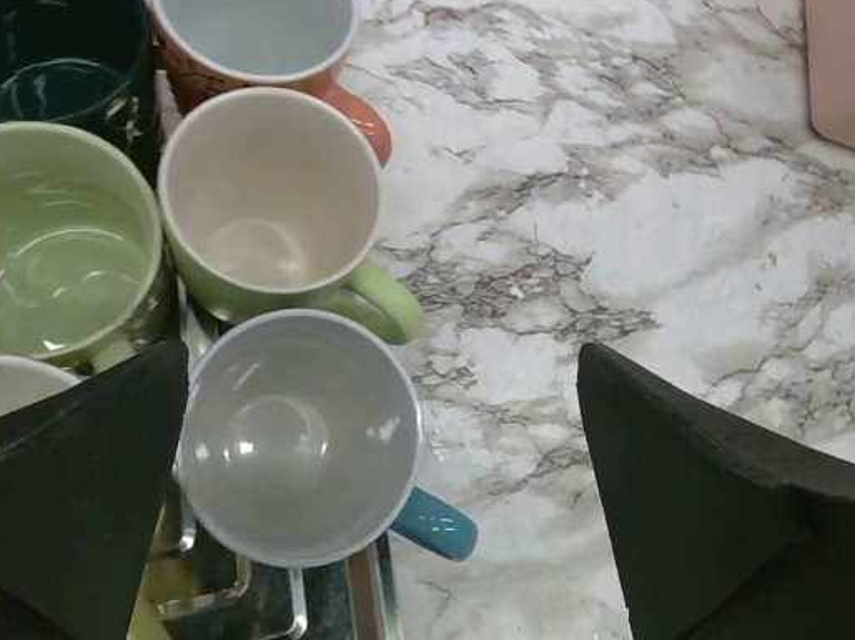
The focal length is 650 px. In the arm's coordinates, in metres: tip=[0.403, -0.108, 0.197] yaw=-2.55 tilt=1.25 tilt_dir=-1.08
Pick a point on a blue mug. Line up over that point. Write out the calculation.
Blue mug: pixel (300, 434)
Where the gripper would land: (318, 422)
Offset right in the picture: about -0.007 m
Offset up in the picture: about -0.005 m
Picture right, in the arm's axes = (cos(yaw), sin(yaw)) = (cos(-2.55), sin(-2.55)) = (-0.830, -0.558)
Picture up, in the arm's axes = (-sin(yaw), cos(yaw)) = (0.558, -0.830)
Move = offset right * picture right + offset up * picture up = -0.007 * (-0.830, -0.558) + (-0.005) * (0.558, -0.830) = (0.003, 0.008) m
Goal = tip + move = (0.403, -0.108) + (0.003, 0.008) = (0.406, -0.100) m
Distance to move = sqrt(0.003^2 + 0.008^2) = 0.009 m
Already lined up (within 0.02 m)? 0.009 < 0.02, so yes
